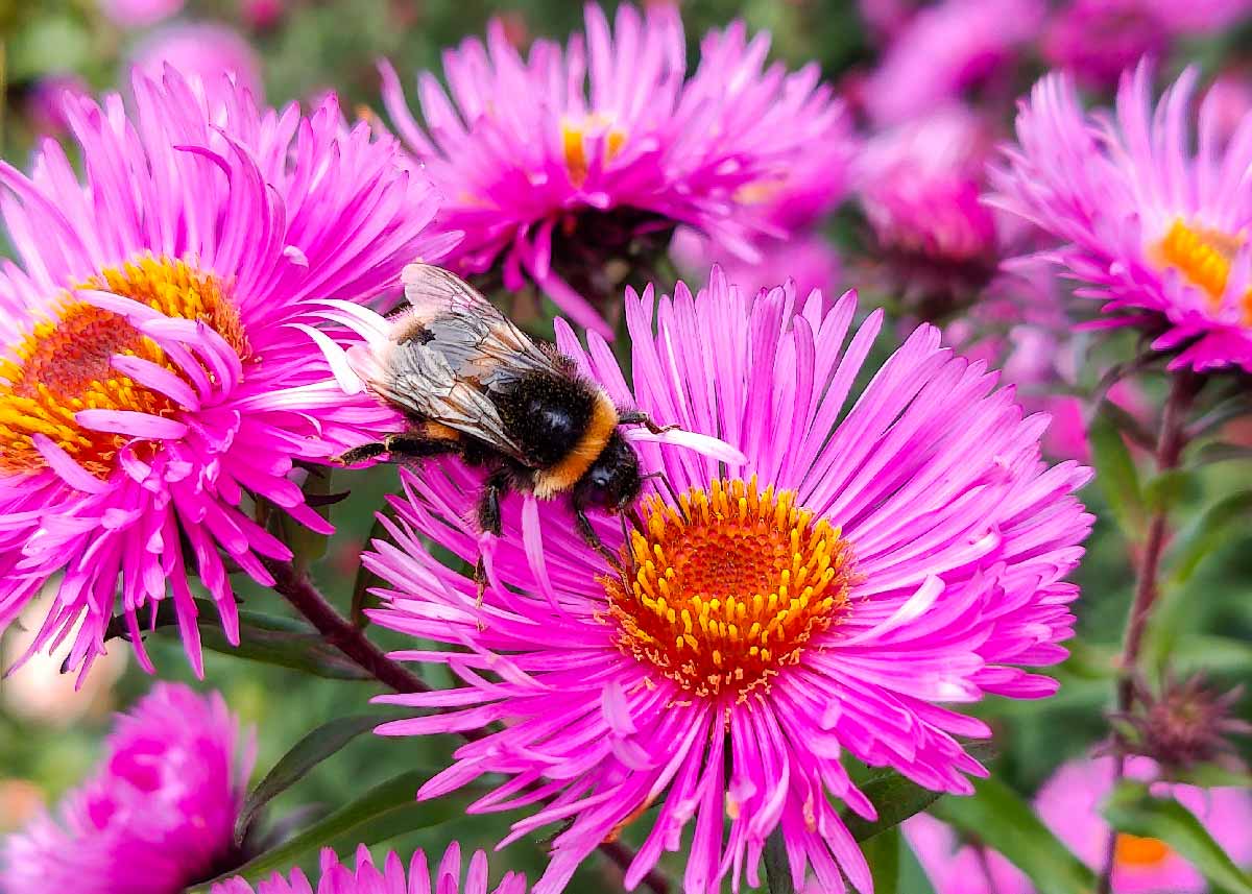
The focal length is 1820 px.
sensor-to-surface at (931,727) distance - 3.7in
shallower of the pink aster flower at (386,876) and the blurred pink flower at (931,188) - the pink aster flower
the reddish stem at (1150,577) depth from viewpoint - 5.1in
